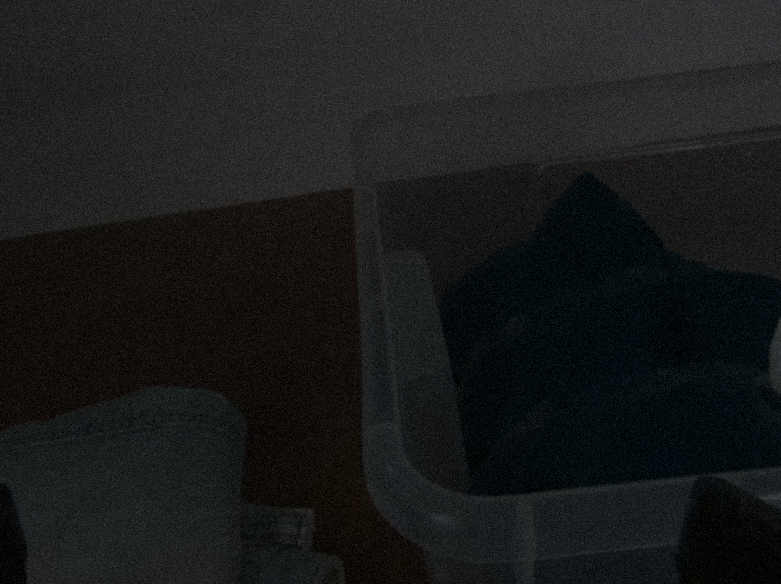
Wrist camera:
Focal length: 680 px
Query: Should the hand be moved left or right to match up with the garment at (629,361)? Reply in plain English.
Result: The lateral correction needed for the garment at (629,361) is to the right.
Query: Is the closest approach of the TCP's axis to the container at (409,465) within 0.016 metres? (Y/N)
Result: N
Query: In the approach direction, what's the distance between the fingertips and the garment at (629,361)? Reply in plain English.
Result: The forward offset of the garment at (629,361) from the gripper's fingertips along the gripper's pointing direction is 0.154 metres.
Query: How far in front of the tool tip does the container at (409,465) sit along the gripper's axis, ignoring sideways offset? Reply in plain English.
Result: The axial distance from the jaws to the container at (409,465) is 0.042 metres.
